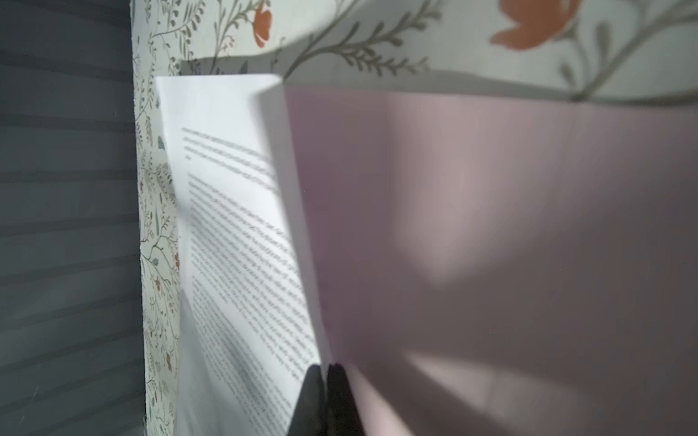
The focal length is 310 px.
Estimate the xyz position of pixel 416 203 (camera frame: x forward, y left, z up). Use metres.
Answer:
(0.081, -0.017, 0.004)

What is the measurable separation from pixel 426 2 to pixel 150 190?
32.2 centimetres

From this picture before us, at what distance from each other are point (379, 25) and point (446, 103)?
31 millimetres

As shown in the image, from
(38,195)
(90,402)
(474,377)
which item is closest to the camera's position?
(474,377)

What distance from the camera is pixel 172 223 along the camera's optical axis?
10.02 inches

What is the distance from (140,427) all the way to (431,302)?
0.64 meters

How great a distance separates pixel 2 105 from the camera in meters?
0.28

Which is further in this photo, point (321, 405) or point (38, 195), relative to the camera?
point (38, 195)

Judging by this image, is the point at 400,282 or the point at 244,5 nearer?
the point at 400,282

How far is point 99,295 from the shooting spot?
1.311ft

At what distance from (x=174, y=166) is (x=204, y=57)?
0.09m

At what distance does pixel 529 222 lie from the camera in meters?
0.06

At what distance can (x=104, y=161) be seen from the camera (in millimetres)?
357

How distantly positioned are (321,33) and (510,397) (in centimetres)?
10.8

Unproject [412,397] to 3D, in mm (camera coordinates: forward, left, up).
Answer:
(90, -17, -47)

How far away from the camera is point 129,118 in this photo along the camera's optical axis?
0.36m

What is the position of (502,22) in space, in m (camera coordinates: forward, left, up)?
(0.063, -0.031, 0.037)

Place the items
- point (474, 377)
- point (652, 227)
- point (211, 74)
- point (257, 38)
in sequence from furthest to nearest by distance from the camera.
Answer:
point (211, 74)
point (257, 38)
point (474, 377)
point (652, 227)

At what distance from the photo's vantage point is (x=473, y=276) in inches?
2.87

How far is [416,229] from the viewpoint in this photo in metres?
0.08

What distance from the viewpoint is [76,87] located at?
1.046ft

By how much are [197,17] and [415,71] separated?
0.540 feet
